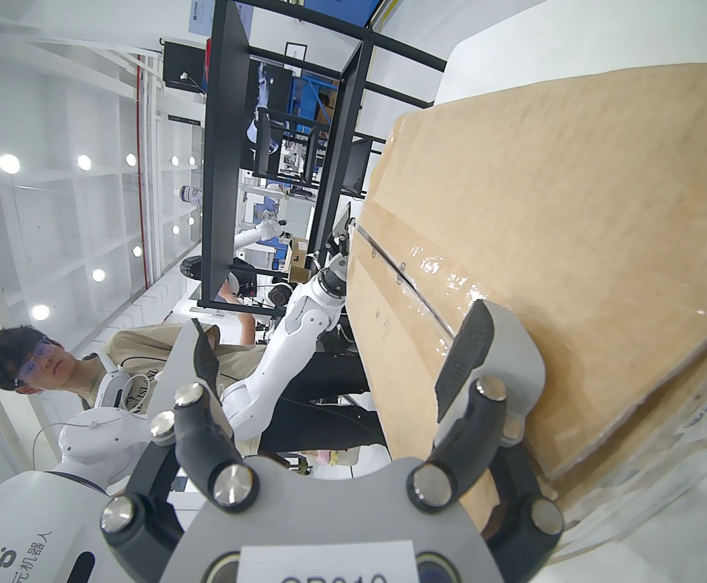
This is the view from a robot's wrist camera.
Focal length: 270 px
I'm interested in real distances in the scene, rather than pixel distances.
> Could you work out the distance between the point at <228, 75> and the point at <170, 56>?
379.5 centimetres.
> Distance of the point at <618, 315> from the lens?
7.4 centimetres.
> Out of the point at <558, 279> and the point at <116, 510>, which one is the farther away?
The point at <558, 279>.
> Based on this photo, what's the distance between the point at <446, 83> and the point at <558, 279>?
57.9 centimetres.
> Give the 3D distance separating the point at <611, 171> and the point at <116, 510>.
16.9 centimetres.
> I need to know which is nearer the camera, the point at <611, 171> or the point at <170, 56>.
The point at <611, 171>.
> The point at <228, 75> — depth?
63.2 centimetres.
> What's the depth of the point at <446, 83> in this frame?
49.0 centimetres.
